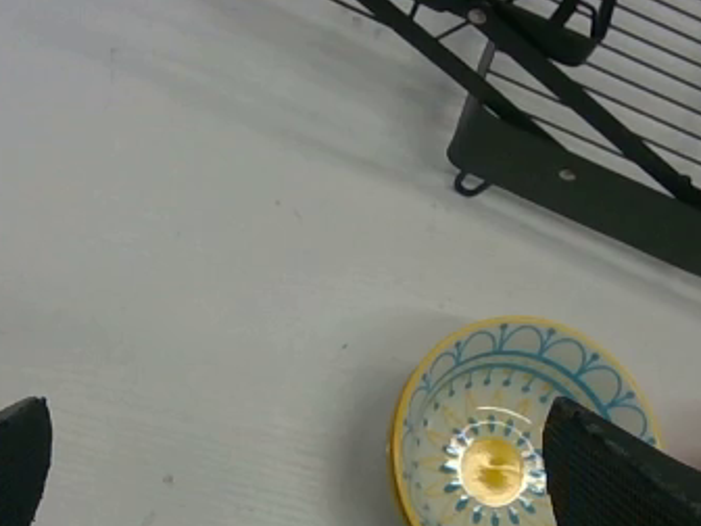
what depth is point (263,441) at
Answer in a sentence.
The camera sees point (263,441) at a depth of 38.1 cm.
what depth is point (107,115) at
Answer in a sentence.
The camera sees point (107,115) at a depth of 43.3 cm.
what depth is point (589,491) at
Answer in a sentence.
The camera sees point (589,491) at a depth of 12.2 cm.
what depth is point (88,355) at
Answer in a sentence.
The camera sees point (88,355) at a depth of 38.0 cm.
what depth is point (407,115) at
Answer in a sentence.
The camera sees point (407,115) at a depth of 47.4 cm.
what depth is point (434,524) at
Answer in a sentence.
The camera sees point (434,524) at a depth of 35.0 cm.
